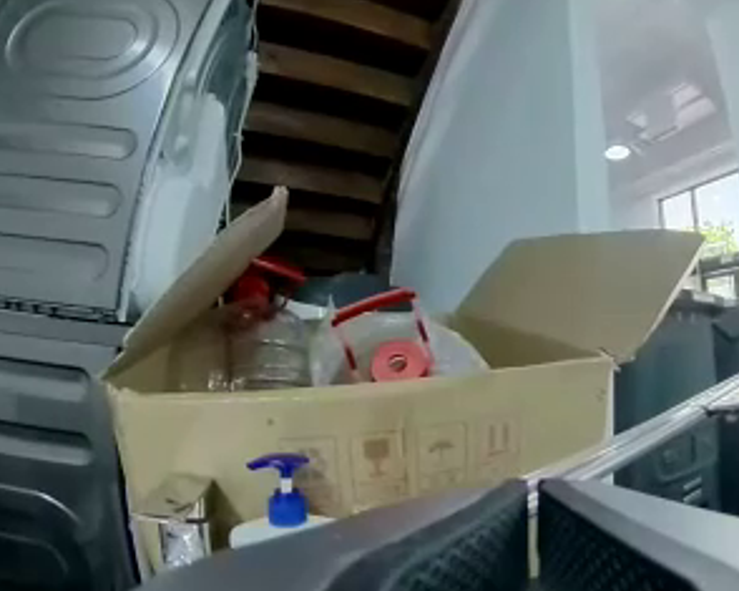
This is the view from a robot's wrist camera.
Give the depth of pixel (446,111) relative to the camera. Answer in cm. Roughly is fine.
=> 172 centimetres
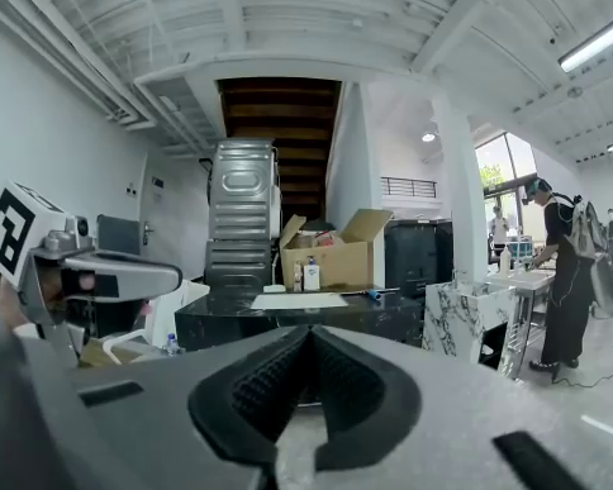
Give the depth of pixel (293,105) relative to the camera. Answer in cm. Roughly is fine.
=> 183 centimetres
